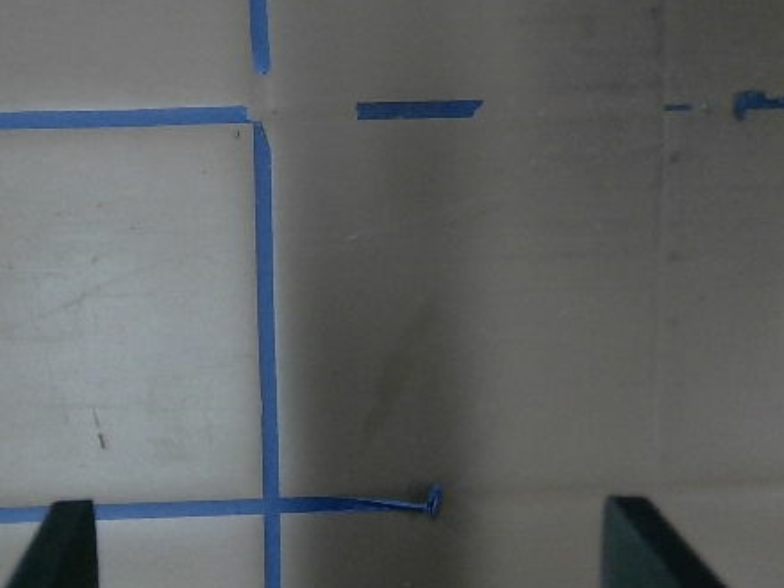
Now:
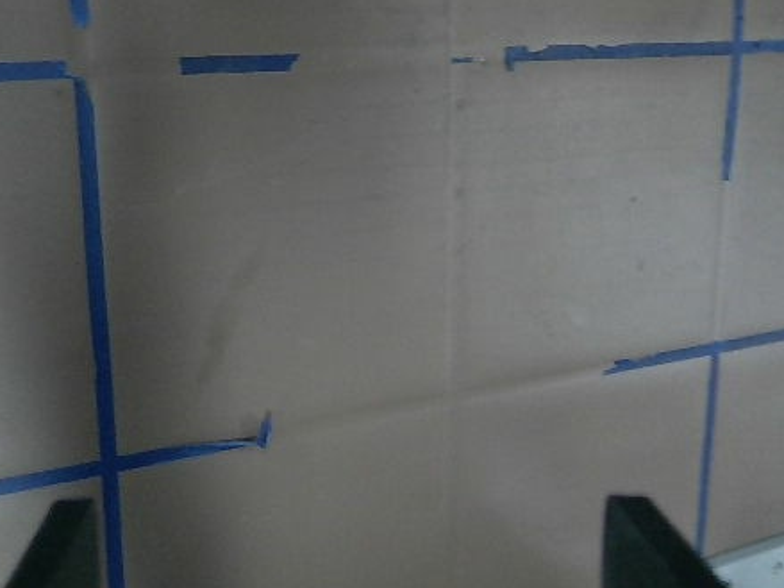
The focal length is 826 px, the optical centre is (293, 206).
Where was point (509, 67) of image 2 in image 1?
[740, 115]
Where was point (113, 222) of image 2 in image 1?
[284, 263]
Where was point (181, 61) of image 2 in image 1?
[358, 106]
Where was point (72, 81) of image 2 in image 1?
[251, 125]
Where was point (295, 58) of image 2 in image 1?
[479, 104]
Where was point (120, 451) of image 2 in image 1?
[283, 492]
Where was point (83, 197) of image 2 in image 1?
[257, 237]
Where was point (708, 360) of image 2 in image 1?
out of view
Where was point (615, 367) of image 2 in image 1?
out of view
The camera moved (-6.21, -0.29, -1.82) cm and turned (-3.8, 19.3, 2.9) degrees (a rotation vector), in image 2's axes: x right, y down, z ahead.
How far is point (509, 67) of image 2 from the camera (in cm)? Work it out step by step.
In image 1: (740, 115)
Lens distortion: small
Corrected for the turn = (740, 115) rotated by (3.8, -19.3, -2.9) degrees = (422, 58)
Shift in x = 422 - 509 = -87 px
Pixels from centre = 422 - 293 = 129 px
Depth = (focal length · move right - pixels from centre · move ahead) / shift = (826 · (-6.21) - 129 · (-1.82)) / (-87) = (-5129.46 - (-234.78)) / (-87) = -4894.68 / (-87) = 56.3 cm
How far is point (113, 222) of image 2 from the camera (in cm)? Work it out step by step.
In image 1: (284, 263)
Lens distortion: small
Corrected for the turn = (284, 263) rotated by (3.8, -19.3, -2.9) degrees = (-4, 217)
Shift in x = -4 - 113 = -117 px
Pixels from centre = -4 - 293 = -297 px
Depth = (focal length · move right - pixels from centre · move ahead) / shift = (826 · (-6.21) - (-297) · (-1.82)) / (-117) = (-5129.46 - 540.54) / (-117) = -5670 / (-117) = 48.5 cm
